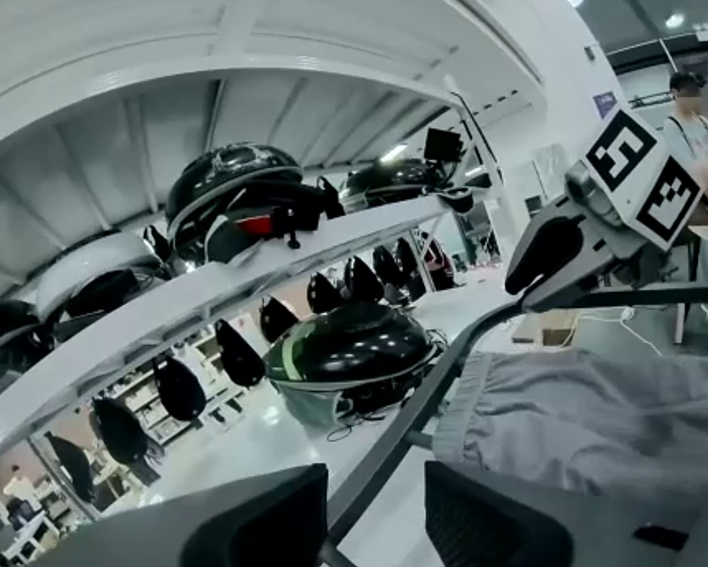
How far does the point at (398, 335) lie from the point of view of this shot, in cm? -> 57 centimetres.
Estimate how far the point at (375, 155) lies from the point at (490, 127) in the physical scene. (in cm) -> 381 centimetres.
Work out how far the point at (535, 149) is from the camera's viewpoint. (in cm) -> 315 centimetres.
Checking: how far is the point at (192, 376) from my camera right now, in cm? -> 77 centimetres.
